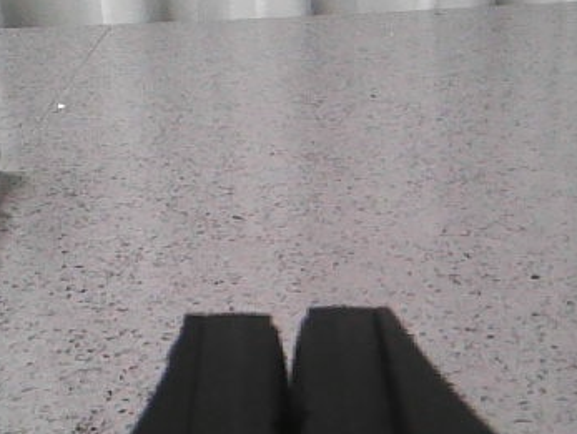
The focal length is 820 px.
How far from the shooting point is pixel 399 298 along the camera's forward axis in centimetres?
30.2

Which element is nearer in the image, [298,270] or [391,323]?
[391,323]

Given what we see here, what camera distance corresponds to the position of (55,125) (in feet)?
1.56

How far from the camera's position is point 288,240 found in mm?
342

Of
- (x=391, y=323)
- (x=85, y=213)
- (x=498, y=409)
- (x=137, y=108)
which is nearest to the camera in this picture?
(x=391, y=323)

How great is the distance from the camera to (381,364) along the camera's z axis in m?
0.10

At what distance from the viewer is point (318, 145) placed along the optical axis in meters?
0.43

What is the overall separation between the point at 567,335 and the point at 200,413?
0.22 m

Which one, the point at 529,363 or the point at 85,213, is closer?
the point at 529,363

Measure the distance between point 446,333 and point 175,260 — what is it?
113 millimetres

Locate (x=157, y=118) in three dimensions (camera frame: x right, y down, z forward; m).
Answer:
(-0.077, -0.058, 0.476)

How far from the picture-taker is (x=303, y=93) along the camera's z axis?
1.655ft

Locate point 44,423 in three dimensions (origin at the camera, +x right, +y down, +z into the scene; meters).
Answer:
(-0.073, 0.061, 0.250)

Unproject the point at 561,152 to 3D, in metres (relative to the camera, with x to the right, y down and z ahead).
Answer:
(0.136, -0.033, 0.412)

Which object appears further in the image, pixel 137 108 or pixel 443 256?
pixel 137 108

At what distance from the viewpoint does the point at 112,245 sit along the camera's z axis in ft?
1.13

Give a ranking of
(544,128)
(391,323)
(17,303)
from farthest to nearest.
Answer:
(544,128) → (17,303) → (391,323)

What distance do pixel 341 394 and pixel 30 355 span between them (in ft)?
0.70

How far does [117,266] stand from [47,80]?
268mm

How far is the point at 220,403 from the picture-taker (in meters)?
0.09

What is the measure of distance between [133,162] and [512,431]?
9.71 inches

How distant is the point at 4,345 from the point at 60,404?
4.2 cm

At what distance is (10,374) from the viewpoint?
0.27m
